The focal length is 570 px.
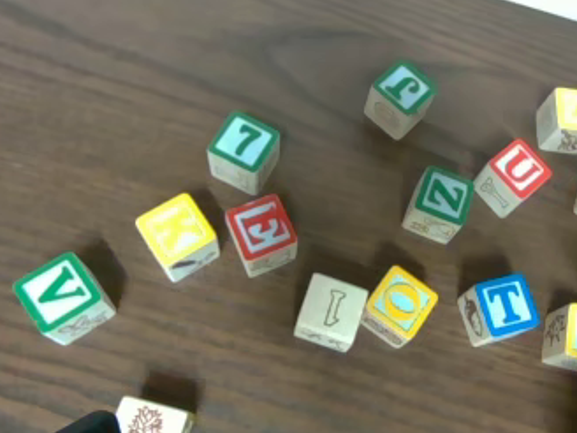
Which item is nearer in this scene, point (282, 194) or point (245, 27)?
point (282, 194)

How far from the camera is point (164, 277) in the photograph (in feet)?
1.053

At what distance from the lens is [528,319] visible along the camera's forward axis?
28.8 centimetres

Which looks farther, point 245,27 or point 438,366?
point 245,27

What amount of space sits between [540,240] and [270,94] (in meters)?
0.193

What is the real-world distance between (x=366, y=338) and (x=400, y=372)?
0.085ft

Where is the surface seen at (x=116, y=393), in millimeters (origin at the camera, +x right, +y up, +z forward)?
(-84, -89, 298)

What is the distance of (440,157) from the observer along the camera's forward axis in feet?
1.172

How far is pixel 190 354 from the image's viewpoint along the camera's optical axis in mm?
306

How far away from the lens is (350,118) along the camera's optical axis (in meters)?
0.364

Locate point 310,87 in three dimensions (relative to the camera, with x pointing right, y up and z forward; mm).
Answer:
(15, 82, 371)

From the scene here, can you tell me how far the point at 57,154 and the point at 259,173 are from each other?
0.384ft

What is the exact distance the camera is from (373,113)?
35.6 cm

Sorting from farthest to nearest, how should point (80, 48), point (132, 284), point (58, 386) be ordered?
point (80, 48) → point (132, 284) → point (58, 386)

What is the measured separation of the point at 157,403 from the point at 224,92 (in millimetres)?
186

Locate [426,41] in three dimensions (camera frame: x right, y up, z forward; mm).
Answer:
(96, 121, 391)

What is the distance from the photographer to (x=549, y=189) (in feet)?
1.155

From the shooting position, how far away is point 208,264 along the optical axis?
0.324 metres

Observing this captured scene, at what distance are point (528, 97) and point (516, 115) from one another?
1.9 cm

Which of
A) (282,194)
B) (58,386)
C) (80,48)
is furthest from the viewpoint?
(80,48)

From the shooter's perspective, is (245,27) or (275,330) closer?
(275,330)

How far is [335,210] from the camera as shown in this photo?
1.116 feet

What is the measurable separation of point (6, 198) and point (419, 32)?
0.275 meters
